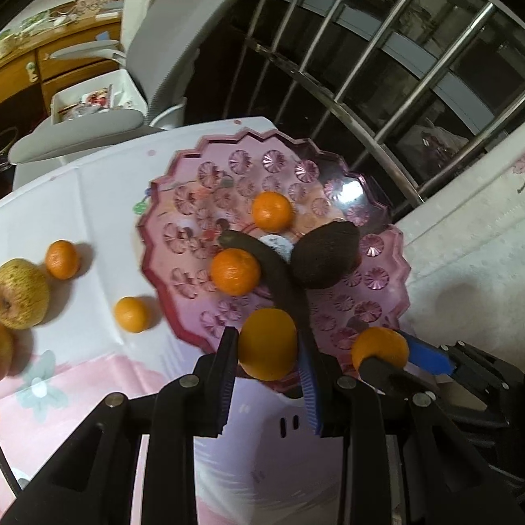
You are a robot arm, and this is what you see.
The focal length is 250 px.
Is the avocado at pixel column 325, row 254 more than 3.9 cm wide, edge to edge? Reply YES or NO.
YES.
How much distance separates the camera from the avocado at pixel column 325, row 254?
22 cm.
